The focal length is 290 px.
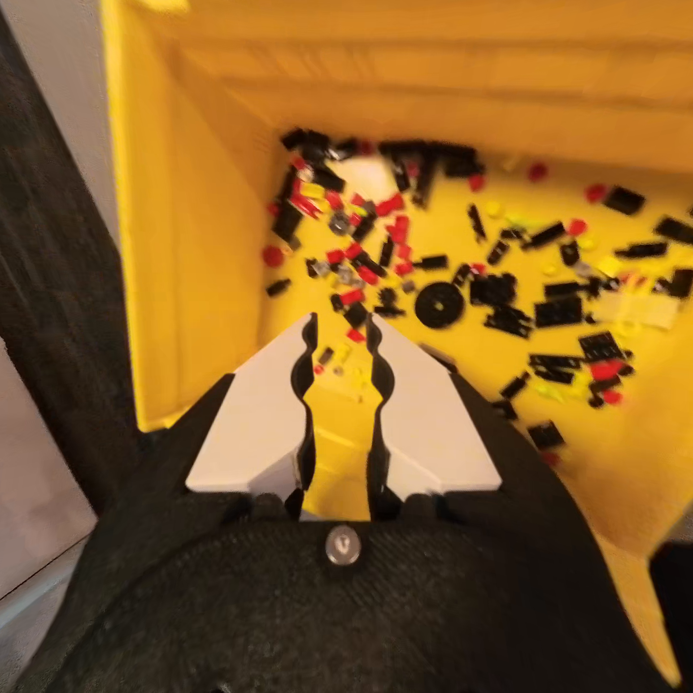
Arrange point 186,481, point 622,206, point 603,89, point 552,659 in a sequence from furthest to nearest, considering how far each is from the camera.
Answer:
point 622,206, point 603,89, point 186,481, point 552,659

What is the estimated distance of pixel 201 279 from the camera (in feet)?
0.612

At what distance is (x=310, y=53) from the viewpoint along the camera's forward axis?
122 millimetres

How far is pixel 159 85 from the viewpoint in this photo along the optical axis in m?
0.135

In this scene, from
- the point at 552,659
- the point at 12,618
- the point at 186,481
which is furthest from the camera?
the point at 12,618

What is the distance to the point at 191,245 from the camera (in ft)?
0.570

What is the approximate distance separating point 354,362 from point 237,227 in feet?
0.423

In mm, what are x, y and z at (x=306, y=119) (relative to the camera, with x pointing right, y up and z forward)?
(-24, 139, 178)

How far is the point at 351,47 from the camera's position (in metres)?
0.113

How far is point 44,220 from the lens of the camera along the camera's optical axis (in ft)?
4.533

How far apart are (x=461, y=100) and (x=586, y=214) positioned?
0.304 ft

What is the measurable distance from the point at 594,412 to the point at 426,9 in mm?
218

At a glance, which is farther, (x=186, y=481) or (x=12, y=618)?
(x=12, y=618)

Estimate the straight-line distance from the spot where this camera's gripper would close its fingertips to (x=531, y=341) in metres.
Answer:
0.122

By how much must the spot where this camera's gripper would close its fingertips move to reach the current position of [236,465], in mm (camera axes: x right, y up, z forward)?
(-26, -42, -85)

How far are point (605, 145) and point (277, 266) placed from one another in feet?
0.660

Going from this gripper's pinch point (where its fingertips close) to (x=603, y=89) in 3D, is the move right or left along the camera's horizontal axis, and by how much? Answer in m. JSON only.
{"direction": "right", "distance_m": 0.093}

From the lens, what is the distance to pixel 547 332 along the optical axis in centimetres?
18.1

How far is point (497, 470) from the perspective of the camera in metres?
0.066

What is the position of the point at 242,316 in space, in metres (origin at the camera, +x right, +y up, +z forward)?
(-0.082, 0.024, 0.229)

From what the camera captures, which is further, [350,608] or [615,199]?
[615,199]

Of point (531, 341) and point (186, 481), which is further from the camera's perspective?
point (531, 341)

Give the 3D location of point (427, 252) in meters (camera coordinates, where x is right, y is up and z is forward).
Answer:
(0.053, 0.062, 0.191)

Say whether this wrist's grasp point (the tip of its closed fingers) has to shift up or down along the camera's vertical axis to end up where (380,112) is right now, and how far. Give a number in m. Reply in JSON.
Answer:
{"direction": "up", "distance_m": 0.108}

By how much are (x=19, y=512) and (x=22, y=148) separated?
1.864 metres

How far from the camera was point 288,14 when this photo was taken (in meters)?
0.104

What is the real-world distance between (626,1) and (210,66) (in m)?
0.165
